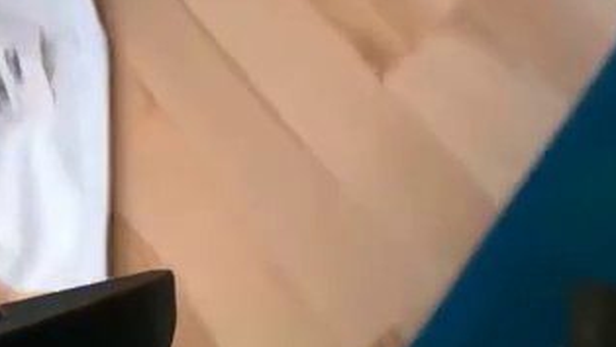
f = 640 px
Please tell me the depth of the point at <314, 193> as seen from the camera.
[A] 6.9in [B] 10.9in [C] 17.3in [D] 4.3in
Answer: [B]
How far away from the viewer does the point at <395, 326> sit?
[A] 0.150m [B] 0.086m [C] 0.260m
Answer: [C]
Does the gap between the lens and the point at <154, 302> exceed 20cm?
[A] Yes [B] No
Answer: [B]
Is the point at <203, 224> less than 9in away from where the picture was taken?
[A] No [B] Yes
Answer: [A]
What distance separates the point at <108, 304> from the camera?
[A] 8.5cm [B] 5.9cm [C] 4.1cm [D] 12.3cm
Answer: [A]
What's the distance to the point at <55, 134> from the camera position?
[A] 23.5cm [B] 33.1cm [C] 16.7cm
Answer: [B]
